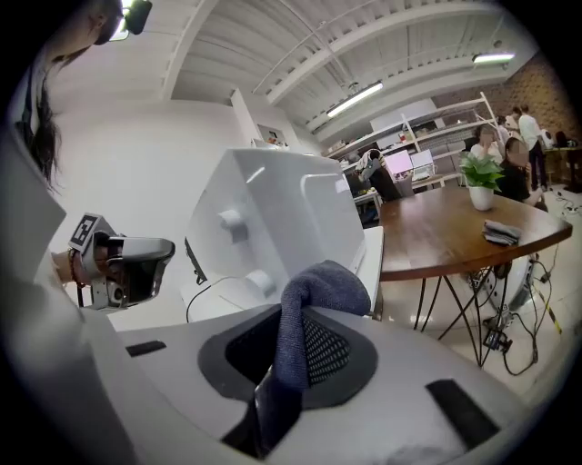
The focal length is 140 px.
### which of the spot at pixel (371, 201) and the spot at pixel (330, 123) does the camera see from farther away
The spot at pixel (330, 123).

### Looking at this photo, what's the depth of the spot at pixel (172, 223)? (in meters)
0.91 m.

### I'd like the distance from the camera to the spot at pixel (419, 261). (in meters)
0.25 m.

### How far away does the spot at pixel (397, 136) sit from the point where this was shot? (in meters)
2.56 m.

